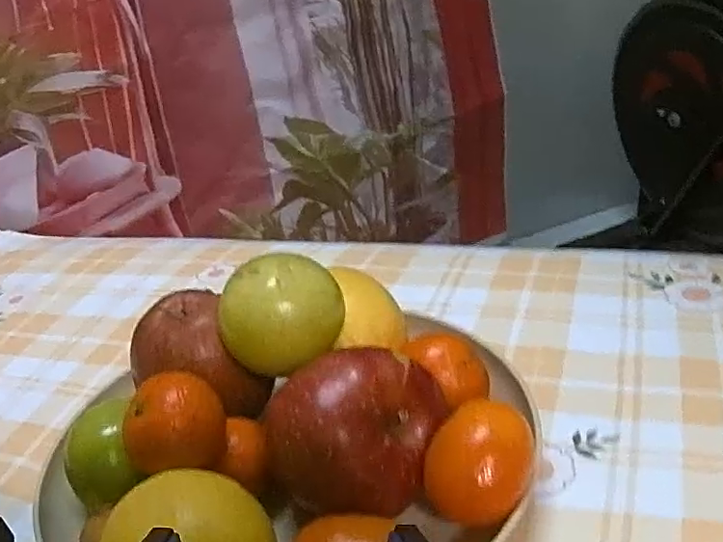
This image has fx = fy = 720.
If you packed items into a bag while scanning the picture left to right, would the orange at (480, 458) go in after the red apple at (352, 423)?
yes
Panning a tight window horizontally from the red apple toward the orange at (480, 458): is that a pan to the right or left?
right
To set a sponge in the opposite half of the image from the part of the beige plate at (57, 519), should the robot put it in the right or left half?
right
